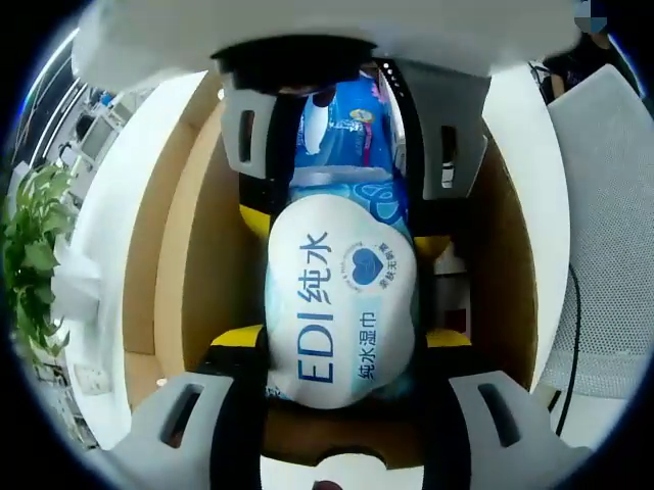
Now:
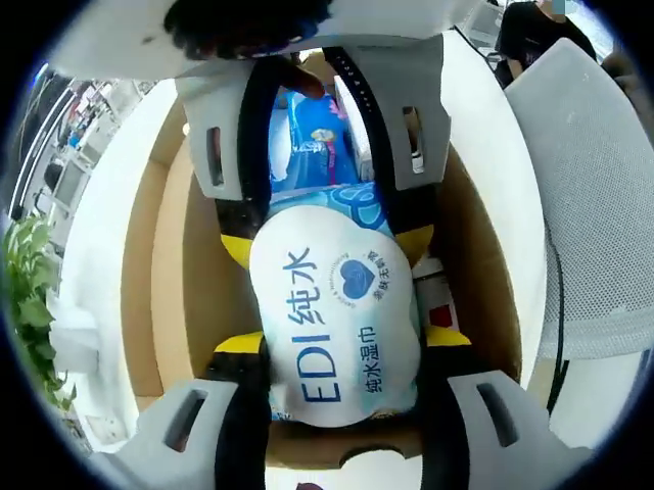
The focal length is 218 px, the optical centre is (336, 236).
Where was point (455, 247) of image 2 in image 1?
[483, 249]
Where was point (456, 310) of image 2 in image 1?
[471, 315]
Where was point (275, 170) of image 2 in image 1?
[308, 144]
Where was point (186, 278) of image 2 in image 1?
[197, 235]
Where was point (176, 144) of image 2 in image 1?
[208, 108]
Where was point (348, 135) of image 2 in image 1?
[388, 118]
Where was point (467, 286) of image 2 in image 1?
[489, 292]
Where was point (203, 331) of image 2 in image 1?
[205, 294]
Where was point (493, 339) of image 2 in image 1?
[506, 353]
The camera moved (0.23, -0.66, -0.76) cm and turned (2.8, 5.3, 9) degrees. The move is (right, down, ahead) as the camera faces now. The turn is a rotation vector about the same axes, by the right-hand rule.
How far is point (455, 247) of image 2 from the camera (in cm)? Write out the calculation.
Same point in image 1: (483, 249)
Lens distortion: too large to triangulate
Depth ~ 11.9 cm
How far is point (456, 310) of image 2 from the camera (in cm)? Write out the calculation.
Same point in image 1: (471, 315)
Lens distortion: too large to triangulate
Depth ~ 12.4 cm
